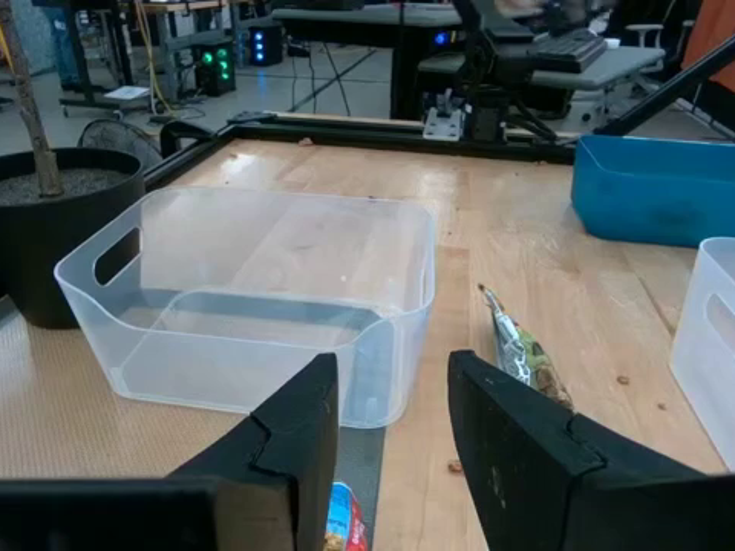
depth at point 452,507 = 232 mm
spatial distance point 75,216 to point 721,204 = 507 mm
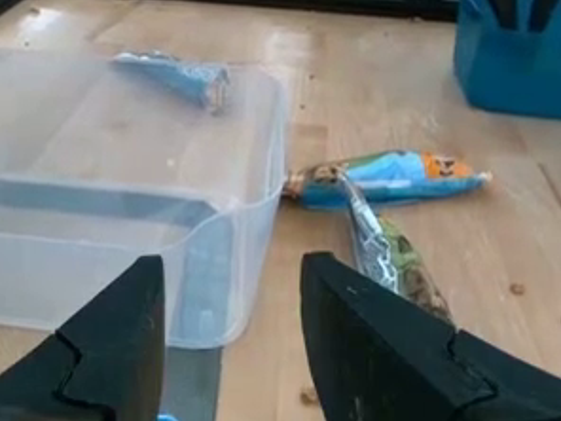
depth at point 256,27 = 625 mm
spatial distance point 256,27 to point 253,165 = 298 mm
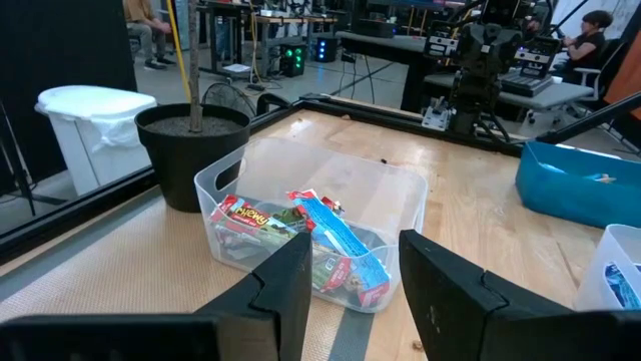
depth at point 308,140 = 599 mm
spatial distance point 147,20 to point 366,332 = 4347 mm
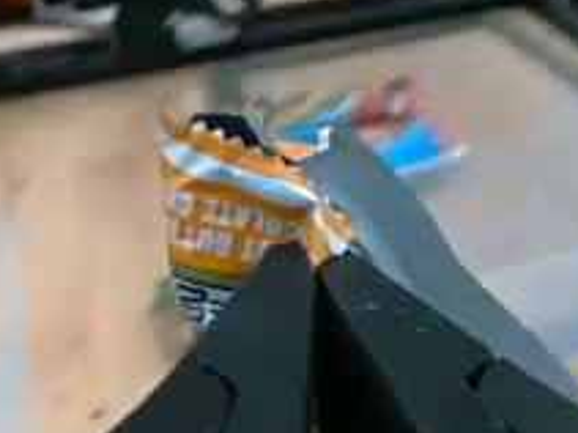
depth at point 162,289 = 552 mm
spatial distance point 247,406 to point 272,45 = 778 mm
